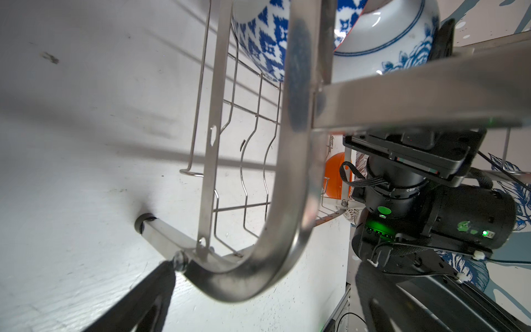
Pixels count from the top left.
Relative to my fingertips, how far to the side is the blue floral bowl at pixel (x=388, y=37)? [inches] Compared with the fingertips, the blue floral bowl at pixel (x=388, y=37) sits off to the side by 3.1 in to the right.
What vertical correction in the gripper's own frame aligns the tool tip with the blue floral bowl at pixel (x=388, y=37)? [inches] The gripper's vertical error to the blue floral bowl at pixel (x=388, y=37), expressed in its own frame, is 4.0 in up.
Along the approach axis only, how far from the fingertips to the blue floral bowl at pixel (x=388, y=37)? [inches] Along the tool axis, the blue floral bowl at pixel (x=388, y=37) sits beyond the tool tip by 3.0 in.
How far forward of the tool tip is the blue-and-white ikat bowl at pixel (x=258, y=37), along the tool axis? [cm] The remaining forward travel before the fingers are even with the blue-and-white ikat bowl at pixel (x=258, y=37) is 8.7 cm.
